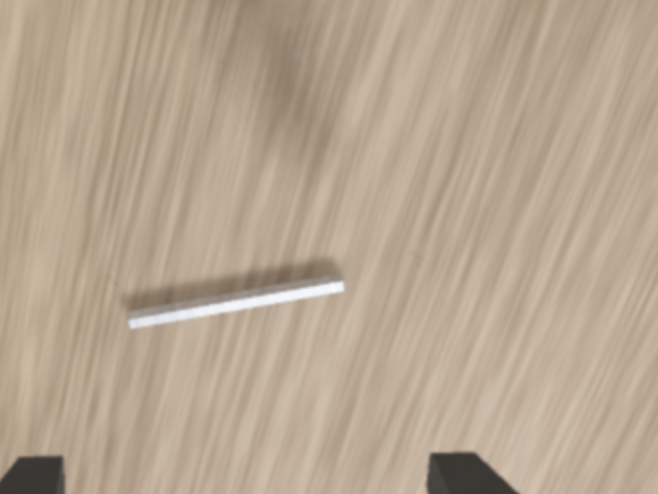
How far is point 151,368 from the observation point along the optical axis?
0.161m

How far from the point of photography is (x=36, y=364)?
0.515 feet

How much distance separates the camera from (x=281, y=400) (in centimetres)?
16.7

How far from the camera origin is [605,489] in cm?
18.6

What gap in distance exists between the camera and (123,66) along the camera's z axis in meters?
0.138

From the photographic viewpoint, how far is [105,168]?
0.144 metres

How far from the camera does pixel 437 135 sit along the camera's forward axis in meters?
0.151
